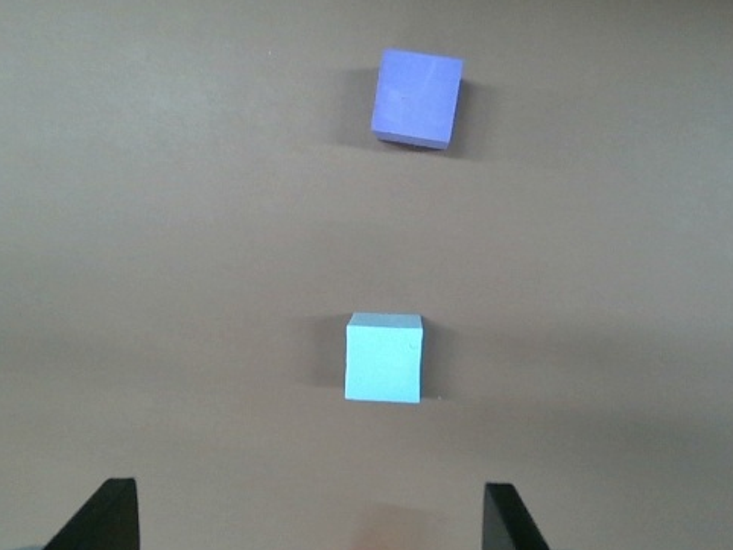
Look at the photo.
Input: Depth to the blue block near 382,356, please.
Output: 0.471 meters
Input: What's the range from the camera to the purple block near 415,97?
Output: 0.440 meters
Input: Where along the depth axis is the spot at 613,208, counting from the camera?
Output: 0.494 meters
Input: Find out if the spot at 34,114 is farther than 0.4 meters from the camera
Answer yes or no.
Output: yes
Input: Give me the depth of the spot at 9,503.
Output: 0.569 meters
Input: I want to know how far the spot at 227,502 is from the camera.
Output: 0.553 meters
